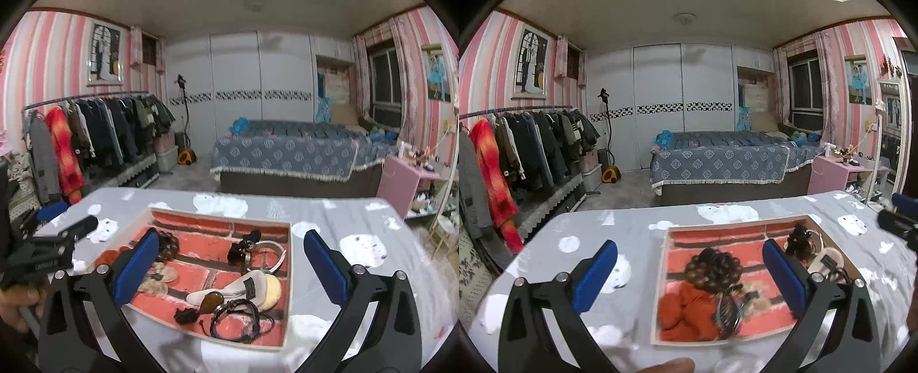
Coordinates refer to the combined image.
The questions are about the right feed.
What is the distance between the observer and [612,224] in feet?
1.347

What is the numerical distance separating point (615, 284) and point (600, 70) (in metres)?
3.740

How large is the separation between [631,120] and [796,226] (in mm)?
3358

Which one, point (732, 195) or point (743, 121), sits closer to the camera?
point (732, 195)

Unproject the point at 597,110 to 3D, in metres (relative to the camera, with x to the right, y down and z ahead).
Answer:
(-1.775, -1.527, 2.882)

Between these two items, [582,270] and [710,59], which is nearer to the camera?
[582,270]

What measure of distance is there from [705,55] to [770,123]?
1.920 m

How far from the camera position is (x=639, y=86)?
283.9 cm

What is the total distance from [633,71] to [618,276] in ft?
11.570

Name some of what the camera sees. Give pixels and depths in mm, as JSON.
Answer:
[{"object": "orange scrunchie", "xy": [685, 310], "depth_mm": 165}]

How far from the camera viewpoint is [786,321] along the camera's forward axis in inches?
6.42

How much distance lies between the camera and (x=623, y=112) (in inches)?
117.46

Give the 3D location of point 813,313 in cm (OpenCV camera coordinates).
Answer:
(4.4, 4.4, 3.9)

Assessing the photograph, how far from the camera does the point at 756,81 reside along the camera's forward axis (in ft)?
10.367

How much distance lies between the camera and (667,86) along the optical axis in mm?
2909

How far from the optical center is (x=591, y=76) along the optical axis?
8.450ft

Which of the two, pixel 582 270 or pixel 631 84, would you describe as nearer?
pixel 582 270

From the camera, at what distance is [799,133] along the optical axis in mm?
2437
